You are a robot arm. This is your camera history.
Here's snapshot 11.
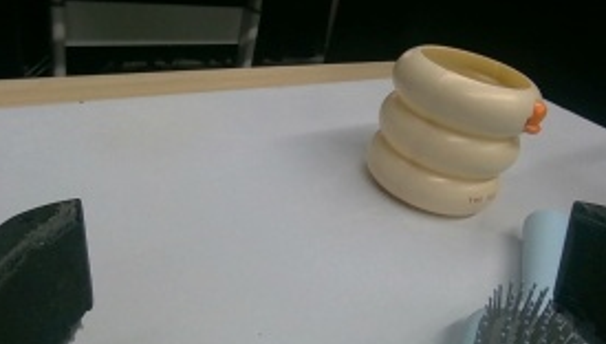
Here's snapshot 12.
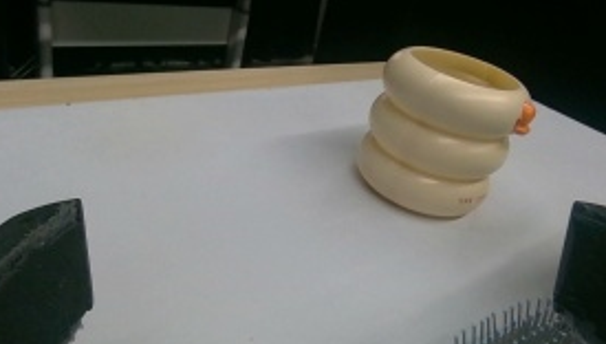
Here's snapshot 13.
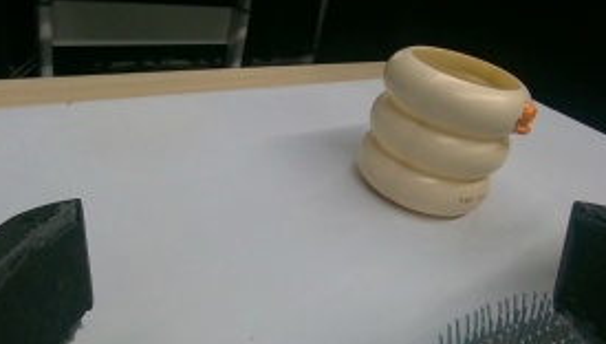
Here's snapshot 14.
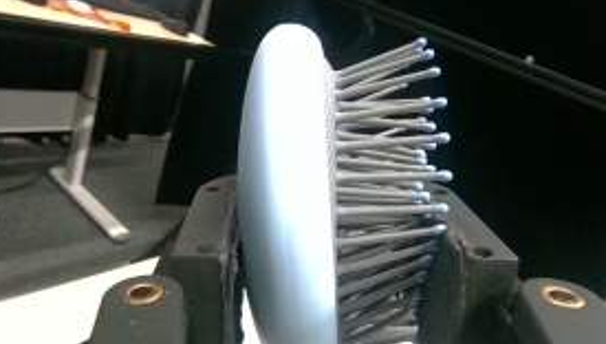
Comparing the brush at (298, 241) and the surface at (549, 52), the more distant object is the surface at (549, 52).
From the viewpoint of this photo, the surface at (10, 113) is 150.9 centimetres away.
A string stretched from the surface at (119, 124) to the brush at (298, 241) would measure 232.1 centimetres.
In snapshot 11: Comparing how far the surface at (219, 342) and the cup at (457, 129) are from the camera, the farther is the cup at (457, 129).
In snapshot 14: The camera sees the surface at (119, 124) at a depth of 221.8 centimetres.
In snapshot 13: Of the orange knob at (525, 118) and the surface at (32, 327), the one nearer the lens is the surface at (32, 327).
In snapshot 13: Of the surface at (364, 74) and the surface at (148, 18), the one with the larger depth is the surface at (148, 18).
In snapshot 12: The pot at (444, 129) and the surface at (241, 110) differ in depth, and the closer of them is the pot at (444, 129).
